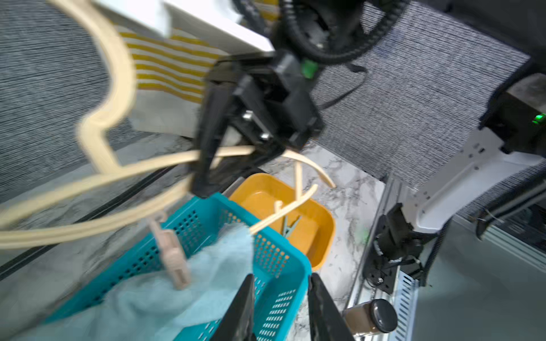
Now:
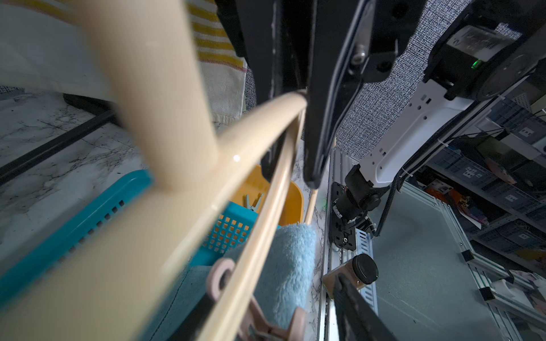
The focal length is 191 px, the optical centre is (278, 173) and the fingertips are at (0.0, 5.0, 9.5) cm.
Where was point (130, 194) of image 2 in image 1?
[200, 206]
